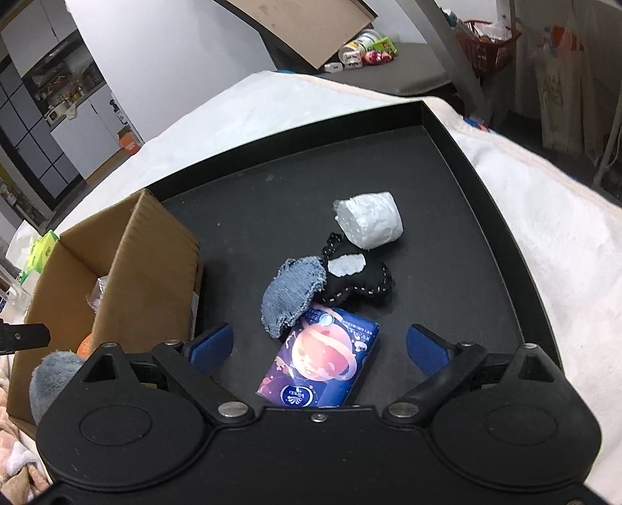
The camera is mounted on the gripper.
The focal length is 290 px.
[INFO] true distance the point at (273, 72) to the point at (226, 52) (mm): 1016
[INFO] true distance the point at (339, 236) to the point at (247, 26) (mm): 1669
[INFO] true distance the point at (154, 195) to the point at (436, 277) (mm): 368
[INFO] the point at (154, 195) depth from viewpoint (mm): 355
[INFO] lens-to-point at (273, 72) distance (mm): 604
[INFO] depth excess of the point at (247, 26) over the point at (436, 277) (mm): 1017
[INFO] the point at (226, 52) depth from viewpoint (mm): 1252
